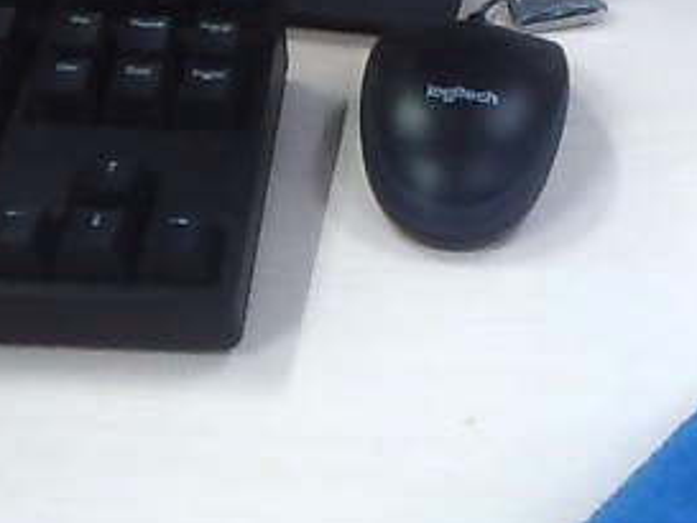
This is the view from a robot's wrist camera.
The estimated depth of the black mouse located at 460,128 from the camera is 12.5 inches.
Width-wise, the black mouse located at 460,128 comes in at 2.3 inches.
